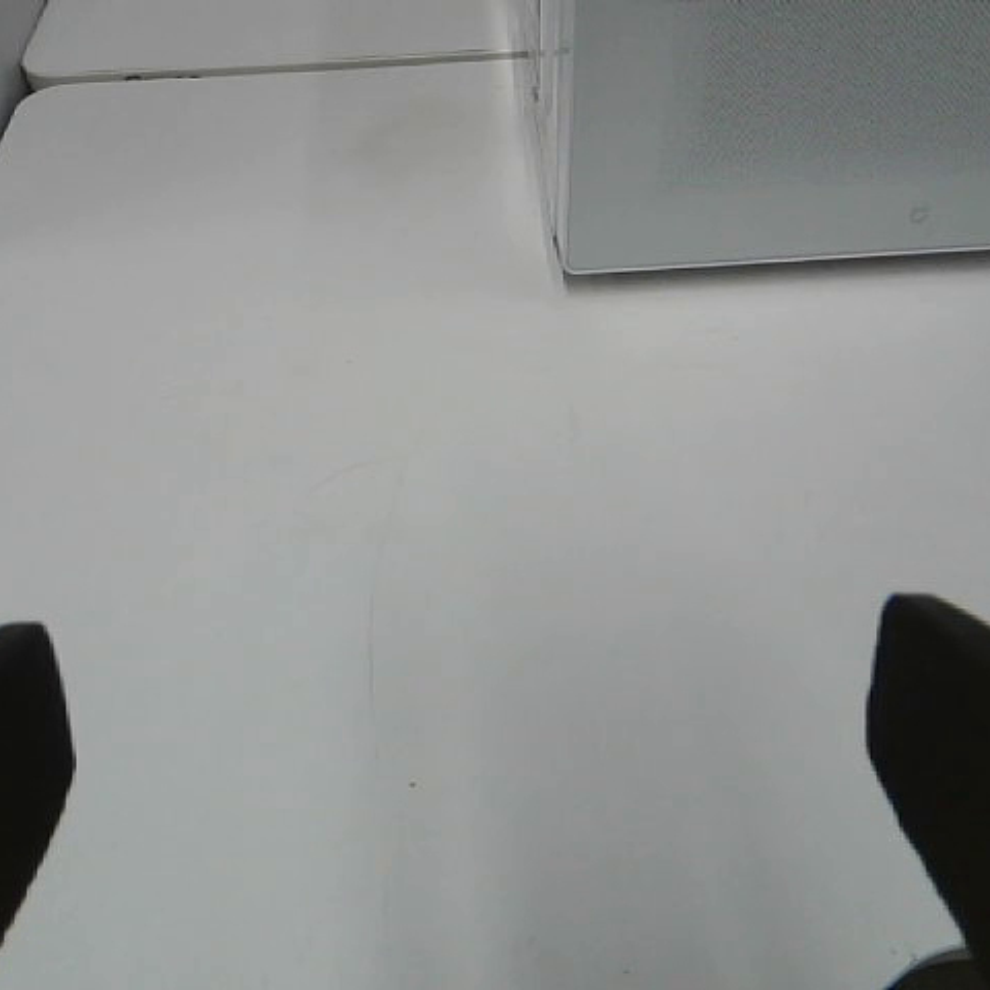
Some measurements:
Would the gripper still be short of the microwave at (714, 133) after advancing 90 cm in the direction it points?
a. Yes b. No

b. No

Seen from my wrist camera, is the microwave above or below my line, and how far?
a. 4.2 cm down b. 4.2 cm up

b. 4.2 cm up

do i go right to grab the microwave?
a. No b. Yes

b. Yes

